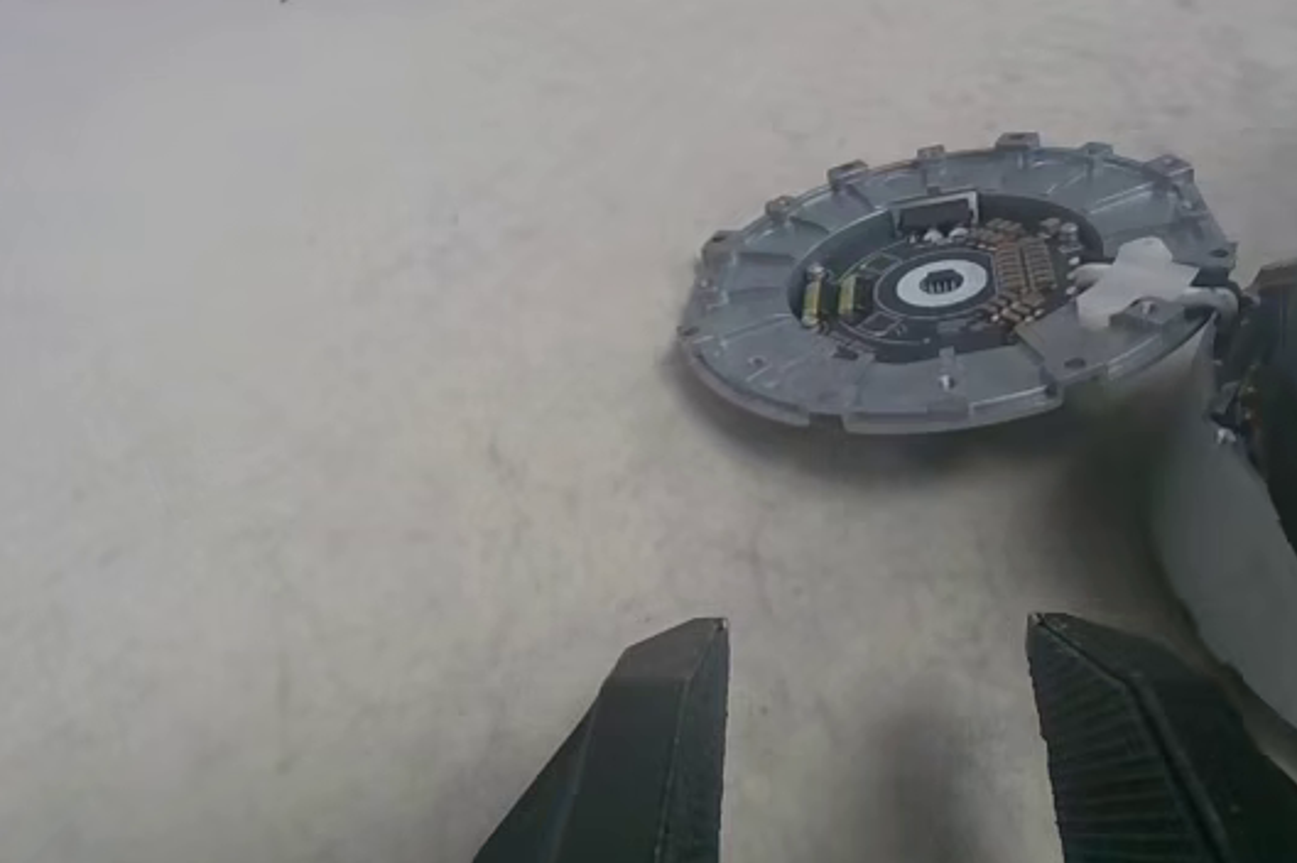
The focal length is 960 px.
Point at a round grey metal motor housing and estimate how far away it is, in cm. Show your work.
Location: (901, 300)
Edges: (679, 338), (1221, 236)
Size in pixels = sqrt((1221 - 679)**2 + (338 - 236)**2) = 552 px
Real size ~ 8.0 cm
Distance from the camera = focal length * real size / size in pixels = 960 * 8.0 / 552 = 13.9 cm
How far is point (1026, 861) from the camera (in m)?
0.100
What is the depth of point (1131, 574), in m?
0.128
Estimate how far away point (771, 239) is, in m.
0.165
